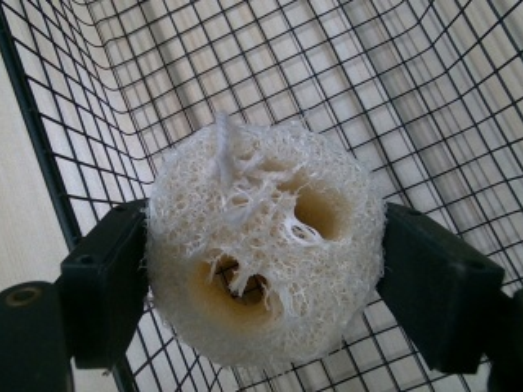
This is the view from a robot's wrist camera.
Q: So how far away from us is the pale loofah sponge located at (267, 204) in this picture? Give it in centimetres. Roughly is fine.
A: Its depth is about 7 centimetres.
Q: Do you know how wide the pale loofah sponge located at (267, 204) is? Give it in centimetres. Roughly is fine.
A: Roughly 5 centimetres.
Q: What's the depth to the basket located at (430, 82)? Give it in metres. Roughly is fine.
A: It's 0.16 metres away.
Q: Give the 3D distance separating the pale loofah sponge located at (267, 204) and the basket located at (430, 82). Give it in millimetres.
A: I'd say 134 millimetres.
